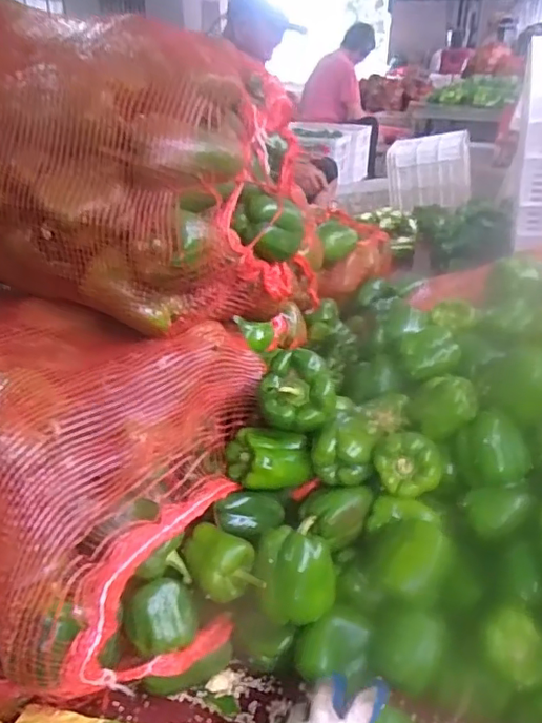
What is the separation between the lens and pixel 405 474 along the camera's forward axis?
2.021 feet

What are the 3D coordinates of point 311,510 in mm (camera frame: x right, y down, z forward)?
(43, 160, 634)

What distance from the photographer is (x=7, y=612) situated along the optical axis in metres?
0.463

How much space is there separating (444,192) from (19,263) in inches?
79.43

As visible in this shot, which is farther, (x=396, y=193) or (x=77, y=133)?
(x=396, y=193)

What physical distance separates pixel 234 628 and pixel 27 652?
232mm

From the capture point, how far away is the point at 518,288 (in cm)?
87.2

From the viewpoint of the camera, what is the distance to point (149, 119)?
60.9 cm

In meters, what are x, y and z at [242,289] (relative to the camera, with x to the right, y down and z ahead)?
(-0.034, -0.081, 0.727)

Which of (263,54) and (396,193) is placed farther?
(396,193)

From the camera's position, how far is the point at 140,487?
568 millimetres

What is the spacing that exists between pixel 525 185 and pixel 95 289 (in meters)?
1.016

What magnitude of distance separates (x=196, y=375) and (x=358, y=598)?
29.6 centimetres

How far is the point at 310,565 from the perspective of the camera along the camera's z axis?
0.576 meters

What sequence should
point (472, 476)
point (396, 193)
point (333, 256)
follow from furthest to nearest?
point (396, 193), point (333, 256), point (472, 476)

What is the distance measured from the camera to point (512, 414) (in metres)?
0.631

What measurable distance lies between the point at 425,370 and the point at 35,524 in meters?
0.447

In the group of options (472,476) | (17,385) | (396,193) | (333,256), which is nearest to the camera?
(17,385)

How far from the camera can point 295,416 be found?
2.123 ft

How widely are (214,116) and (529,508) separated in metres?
0.505

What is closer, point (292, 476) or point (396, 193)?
point (292, 476)

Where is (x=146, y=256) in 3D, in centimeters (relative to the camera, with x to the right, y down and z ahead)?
(-12.2, -9.9, 61.1)

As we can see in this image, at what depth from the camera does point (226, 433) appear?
69.8 cm
